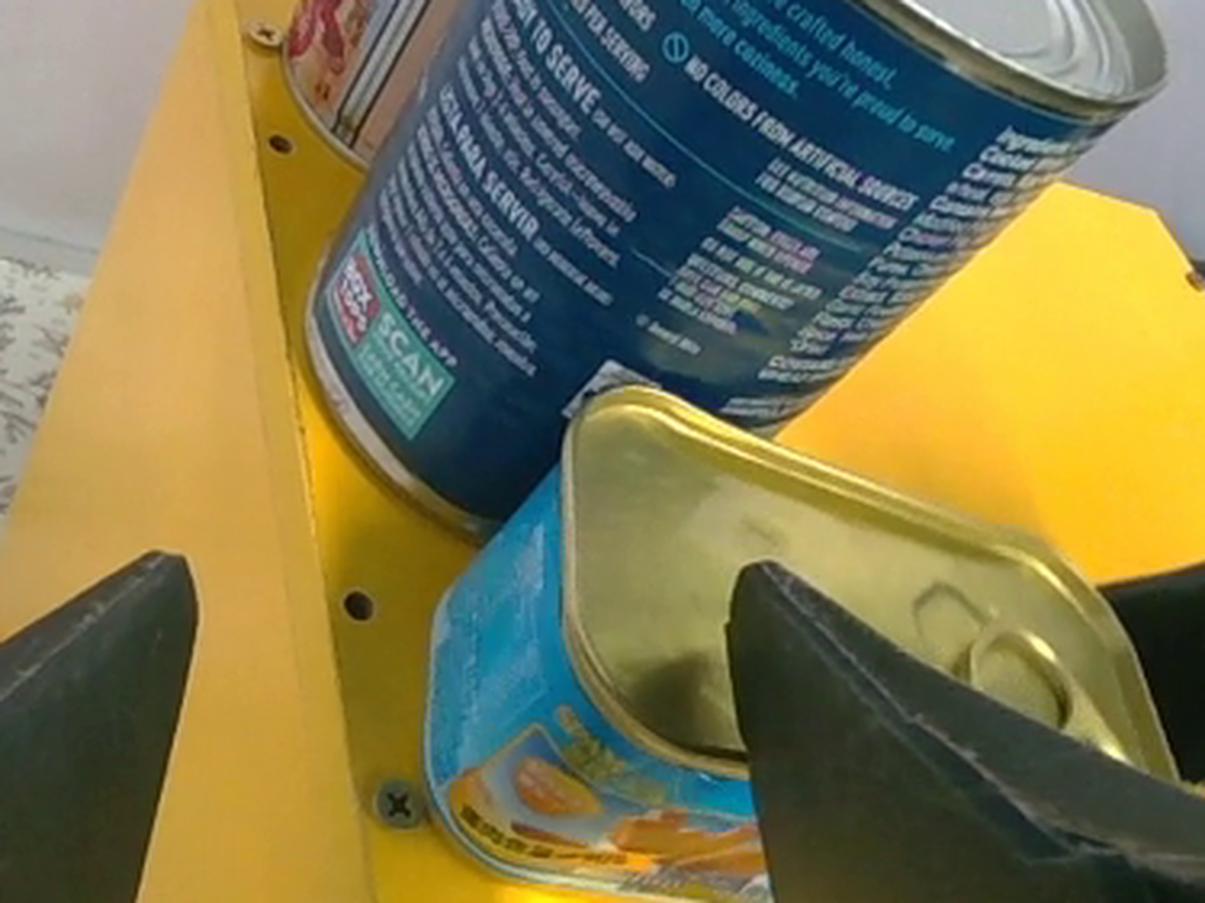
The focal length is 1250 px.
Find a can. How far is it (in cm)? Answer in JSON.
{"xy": [785, 33], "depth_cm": 13.7}
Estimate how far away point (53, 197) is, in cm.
64.4
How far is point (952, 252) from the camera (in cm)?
16.2
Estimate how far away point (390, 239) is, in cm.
18.8
